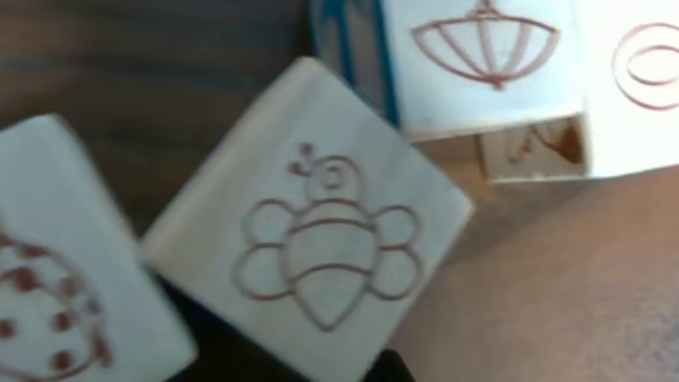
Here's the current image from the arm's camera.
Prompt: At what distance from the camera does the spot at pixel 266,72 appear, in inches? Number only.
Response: 3.8

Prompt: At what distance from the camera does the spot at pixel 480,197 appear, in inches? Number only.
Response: 4.3

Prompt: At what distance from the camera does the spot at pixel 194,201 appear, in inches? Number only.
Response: 2.5

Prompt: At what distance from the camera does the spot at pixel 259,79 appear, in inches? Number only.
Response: 3.8

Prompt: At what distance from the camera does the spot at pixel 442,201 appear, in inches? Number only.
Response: 2.9

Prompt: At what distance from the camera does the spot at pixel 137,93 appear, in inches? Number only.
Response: 3.5

